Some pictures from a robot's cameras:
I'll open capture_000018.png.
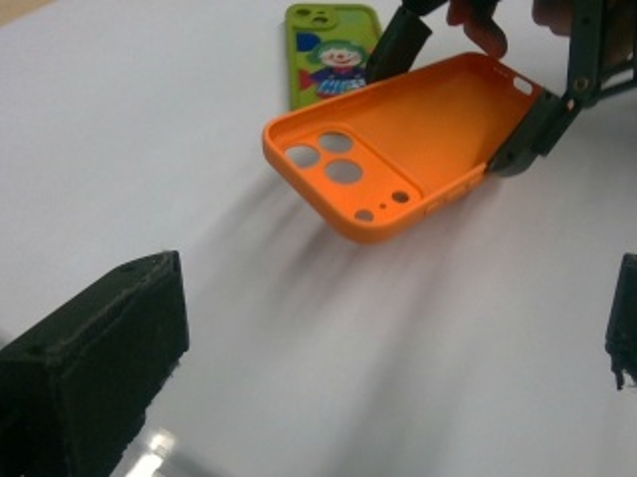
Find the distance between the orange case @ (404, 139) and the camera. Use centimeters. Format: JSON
{"estimate_cm": 20.3}

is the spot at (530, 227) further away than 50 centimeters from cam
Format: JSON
{"estimate": false}

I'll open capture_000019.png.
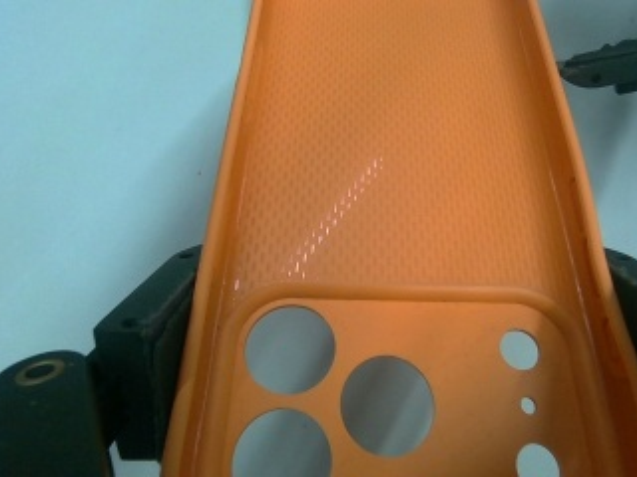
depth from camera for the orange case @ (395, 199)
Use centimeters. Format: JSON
{"estimate_cm": 8.6}

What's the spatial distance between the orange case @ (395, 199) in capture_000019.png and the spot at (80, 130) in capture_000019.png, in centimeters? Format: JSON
{"estimate_cm": 16.0}

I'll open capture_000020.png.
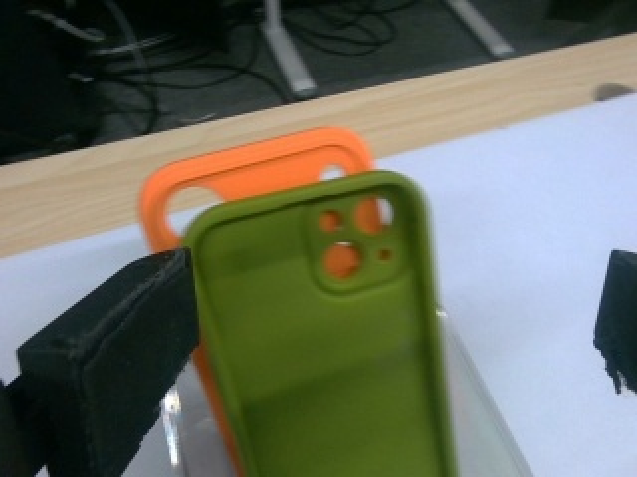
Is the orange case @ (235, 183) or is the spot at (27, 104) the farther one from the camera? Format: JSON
{"estimate": "spot at (27, 104)"}

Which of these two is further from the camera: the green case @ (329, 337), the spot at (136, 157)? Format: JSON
{"estimate": "spot at (136, 157)"}

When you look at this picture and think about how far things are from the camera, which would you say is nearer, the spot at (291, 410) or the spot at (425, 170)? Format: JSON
{"estimate": "spot at (291, 410)"}

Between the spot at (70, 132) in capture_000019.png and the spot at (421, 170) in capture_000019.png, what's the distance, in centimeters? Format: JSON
{"estimate_cm": 16.3}

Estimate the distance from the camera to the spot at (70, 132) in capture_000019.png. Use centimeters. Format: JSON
{"estimate_cm": 19.0}

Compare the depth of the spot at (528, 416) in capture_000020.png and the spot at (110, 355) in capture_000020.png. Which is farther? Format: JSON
{"estimate": "spot at (528, 416) in capture_000020.png"}

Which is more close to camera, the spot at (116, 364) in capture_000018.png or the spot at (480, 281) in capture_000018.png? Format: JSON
{"estimate": "spot at (116, 364) in capture_000018.png"}

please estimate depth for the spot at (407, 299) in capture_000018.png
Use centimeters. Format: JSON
{"estimate_cm": 20.8}

